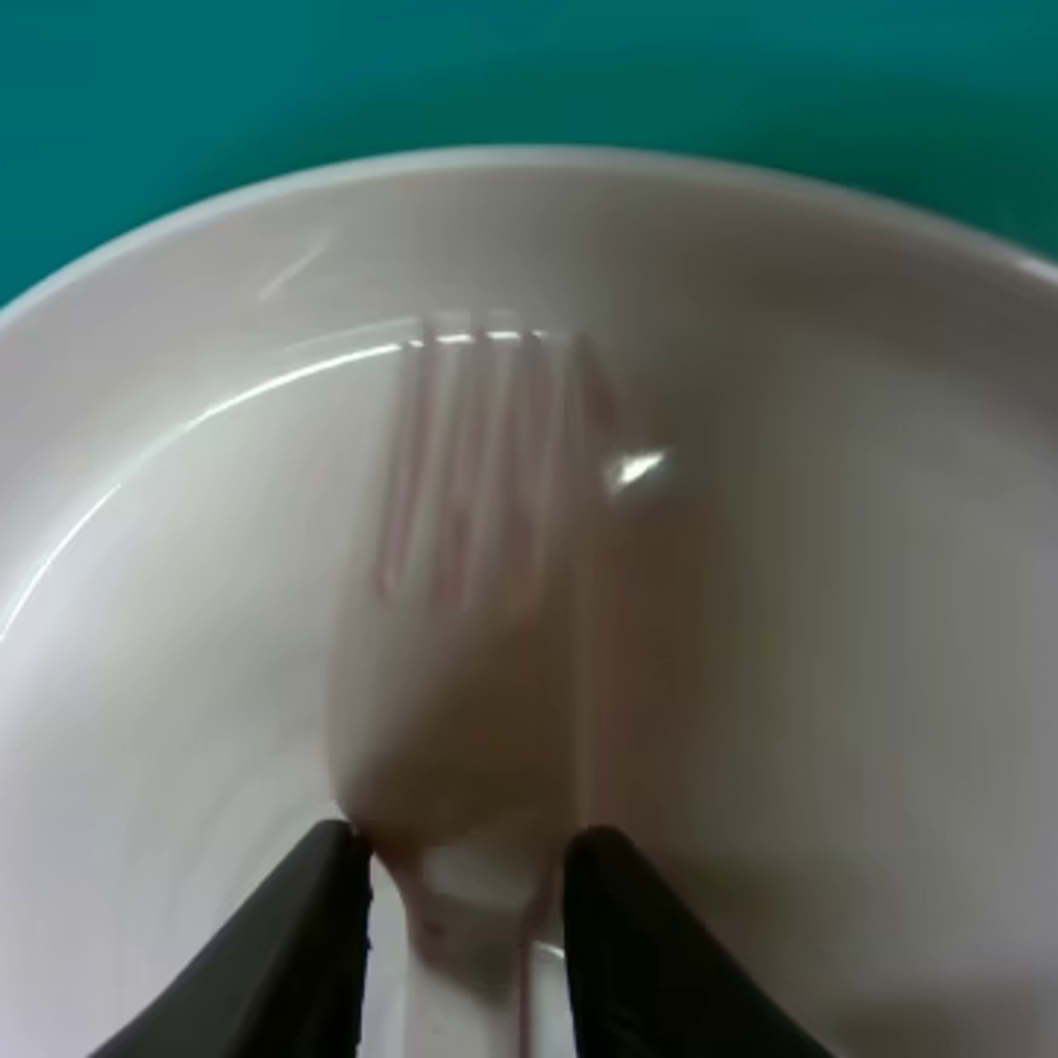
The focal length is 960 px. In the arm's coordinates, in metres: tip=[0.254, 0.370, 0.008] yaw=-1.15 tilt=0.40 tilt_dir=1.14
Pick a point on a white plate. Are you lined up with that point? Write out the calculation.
White plate: at (1003, 774)
Going straight down, the gripper lands at: (479, 840)
Offset right in the picture ≈ 0.050 m
Offset up in the picture ≈ 0.013 m
Picture right, in the arm's axes = (cos(yaw), sin(yaw)) = (cos(-1.15), sin(-1.15)) = (0.408, -0.913)
Picture up, in the arm's axes = (-sin(yaw), cos(yaw)) = (0.913, 0.408)
Move = offset right × picture right + offset up × picture up = 0.050 × (0.408, -0.913) + 0.013 × (0.913, 0.408) = (0.032, -0.040) m
Target = tip + move = (0.254, 0.370) + (0.032, -0.040) = (0.286, 0.330) m
Distance to move = √(0.032² + (-0.040)²) = 0.051 m
Lined up (within 0.02 m)? 0.051 ≥ 0.02, so no
